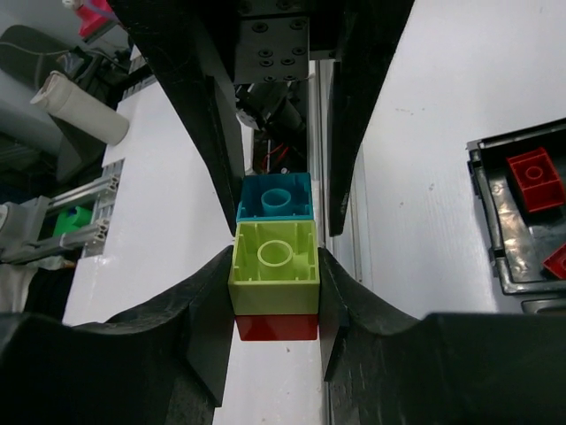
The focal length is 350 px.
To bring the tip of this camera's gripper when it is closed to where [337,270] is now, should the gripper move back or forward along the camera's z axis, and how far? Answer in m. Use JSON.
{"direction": "back", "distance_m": 0.037}

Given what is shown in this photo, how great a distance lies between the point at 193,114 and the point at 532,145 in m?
0.368

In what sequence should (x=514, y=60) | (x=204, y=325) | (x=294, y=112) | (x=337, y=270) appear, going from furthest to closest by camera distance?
(x=294, y=112)
(x=514, y=60)
(x=337, y=270)
(x=204, y=325)

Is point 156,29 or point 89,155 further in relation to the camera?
point 89,155

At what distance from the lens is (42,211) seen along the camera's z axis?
89.7 centimetres

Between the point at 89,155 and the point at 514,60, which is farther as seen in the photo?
the point at 89,155

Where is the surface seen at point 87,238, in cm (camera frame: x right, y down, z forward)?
(-44.1, 6.2, 75.0)

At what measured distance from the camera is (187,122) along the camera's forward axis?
0.127 meters

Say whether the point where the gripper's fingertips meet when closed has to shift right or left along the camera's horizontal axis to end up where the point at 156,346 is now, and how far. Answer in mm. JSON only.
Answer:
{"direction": "left", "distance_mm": 16}

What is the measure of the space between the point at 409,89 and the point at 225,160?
0.433 metres

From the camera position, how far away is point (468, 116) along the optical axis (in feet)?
1.424

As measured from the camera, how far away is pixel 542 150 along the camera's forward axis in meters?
0.339

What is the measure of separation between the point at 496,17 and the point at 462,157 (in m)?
0.214

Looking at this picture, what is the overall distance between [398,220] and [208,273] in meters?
0.362

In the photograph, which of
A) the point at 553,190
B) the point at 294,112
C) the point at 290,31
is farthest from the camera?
the point at 294,112

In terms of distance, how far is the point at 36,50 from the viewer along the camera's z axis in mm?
2297

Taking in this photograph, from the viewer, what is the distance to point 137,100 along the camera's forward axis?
908 millimetres

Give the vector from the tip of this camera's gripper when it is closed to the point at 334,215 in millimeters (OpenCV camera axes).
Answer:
(25, -17, 4)

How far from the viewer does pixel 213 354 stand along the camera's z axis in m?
0.098

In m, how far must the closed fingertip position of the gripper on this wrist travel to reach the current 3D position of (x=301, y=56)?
0.088

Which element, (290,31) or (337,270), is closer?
(337,270)

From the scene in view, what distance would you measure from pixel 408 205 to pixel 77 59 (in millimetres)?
2663

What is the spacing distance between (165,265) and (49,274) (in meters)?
0.555

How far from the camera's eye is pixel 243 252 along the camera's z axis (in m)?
0.135

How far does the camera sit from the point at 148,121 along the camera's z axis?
0.839 m

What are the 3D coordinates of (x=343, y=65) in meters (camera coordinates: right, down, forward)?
(0.017, -0.047, 0.113)

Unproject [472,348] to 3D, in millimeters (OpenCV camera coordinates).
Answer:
(17, 13, 32)
